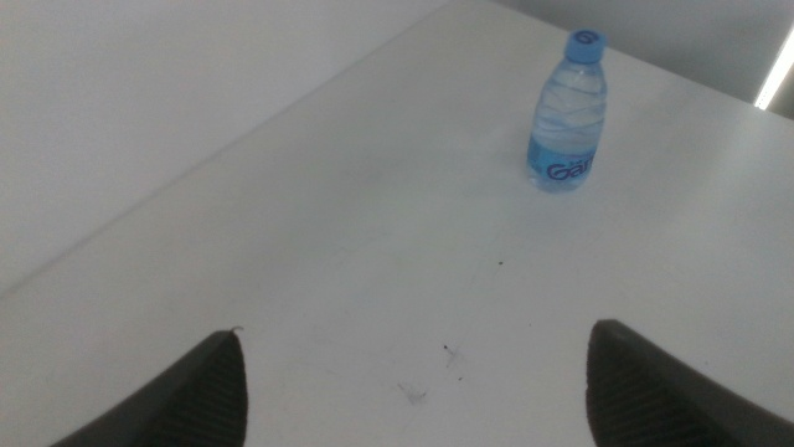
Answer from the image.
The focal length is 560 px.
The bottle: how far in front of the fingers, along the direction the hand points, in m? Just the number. 0.395
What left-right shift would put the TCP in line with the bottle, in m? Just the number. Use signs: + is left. -0.148
